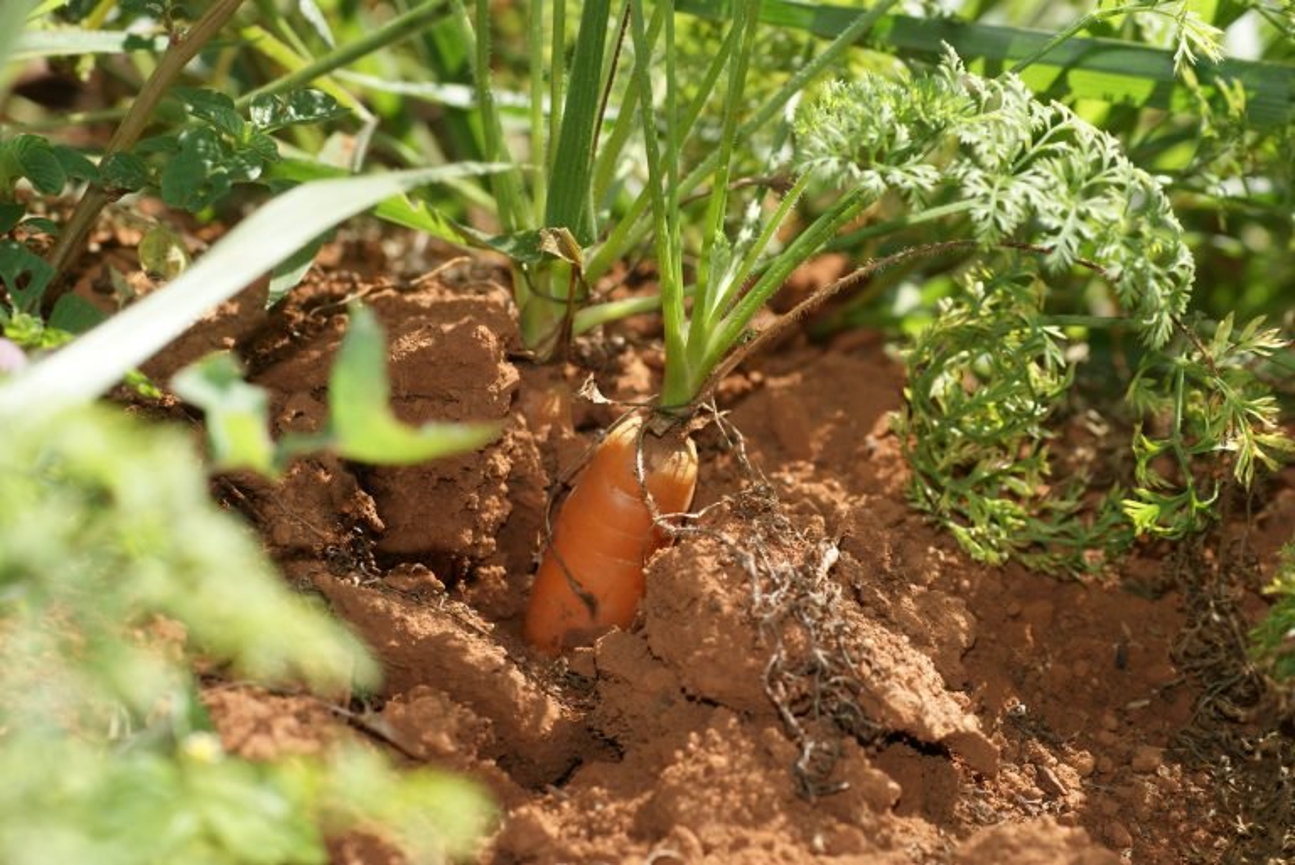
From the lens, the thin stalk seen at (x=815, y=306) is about 0.534 meters away.
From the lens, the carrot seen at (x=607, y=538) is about 0.547 meters away.
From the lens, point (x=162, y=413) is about 0.539 meters away.
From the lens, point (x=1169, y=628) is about 0.572 meters away.
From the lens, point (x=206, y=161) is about 0.520 meters away.
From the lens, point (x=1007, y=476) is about 0.561 meters away.
